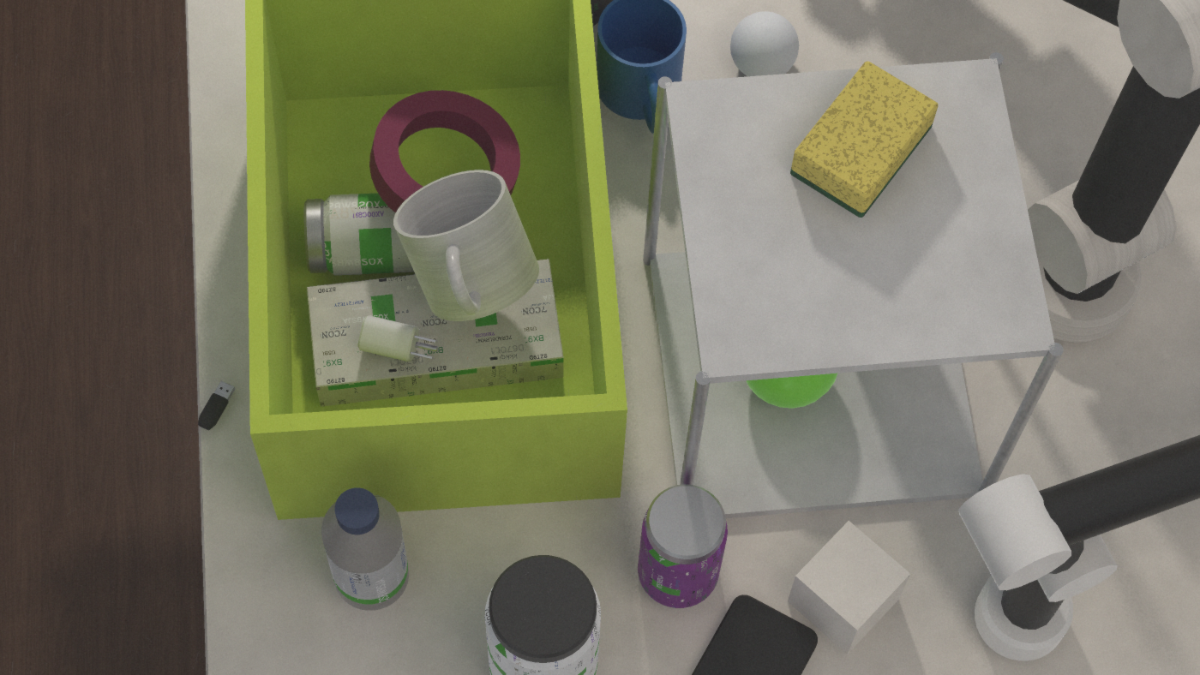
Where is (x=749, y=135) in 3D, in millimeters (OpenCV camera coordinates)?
(102, -138, 1506)

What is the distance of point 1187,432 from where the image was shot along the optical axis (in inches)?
67.44

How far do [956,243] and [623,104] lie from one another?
1.369ft

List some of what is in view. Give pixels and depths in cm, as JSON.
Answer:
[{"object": "sponge", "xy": [863, 139], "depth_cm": 147.1}, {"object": "mug", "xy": [639, 44], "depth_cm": 184.3}]

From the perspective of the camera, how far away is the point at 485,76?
1.809 m

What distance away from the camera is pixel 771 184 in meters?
1.490

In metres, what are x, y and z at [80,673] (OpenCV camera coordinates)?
(-0.536, 0.347, 2.273)

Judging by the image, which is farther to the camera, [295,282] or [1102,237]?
[295,282]

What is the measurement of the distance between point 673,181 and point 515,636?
467 millimetres

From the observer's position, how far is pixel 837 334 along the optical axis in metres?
1.443

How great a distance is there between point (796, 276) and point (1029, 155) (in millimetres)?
432

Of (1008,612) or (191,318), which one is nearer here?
(1008,612)

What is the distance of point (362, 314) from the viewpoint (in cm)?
169.5

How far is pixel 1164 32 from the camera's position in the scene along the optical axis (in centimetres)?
137.7

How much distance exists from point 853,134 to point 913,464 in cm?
32.4

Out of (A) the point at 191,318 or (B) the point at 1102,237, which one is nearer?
(B) the point at 1102,237

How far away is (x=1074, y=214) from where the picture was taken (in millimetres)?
1628

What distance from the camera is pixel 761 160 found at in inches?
58.96
